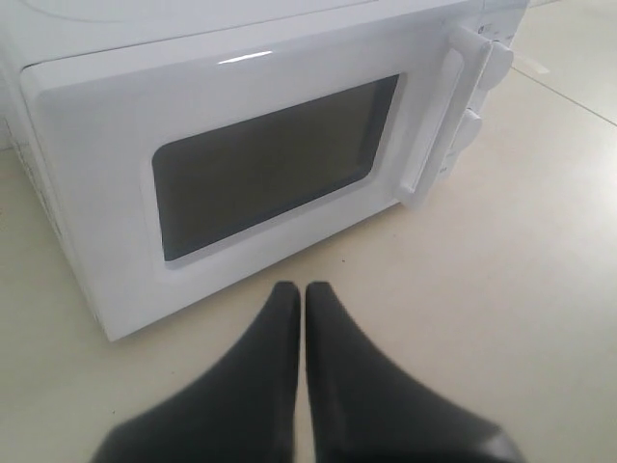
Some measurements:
- Would you say the spot at pixel (576, 78) is behind the spot at pixel (567, 328), depth-wise, from the camera's view? Write 1 for yes and 0 for no.
= 1
- Would you say the spot at pixel (518, 48) is behind the spot at pixel (72, 205), depth-wise, from the camera's view? Write 1 for yes and 0 for no.
= 1
- Would you say the spot at pixel (327, 300) is behind the spot at pixel (278, 249), depth-wise, from the camera's view? Write 1 for yes and 0 for no.
= 0
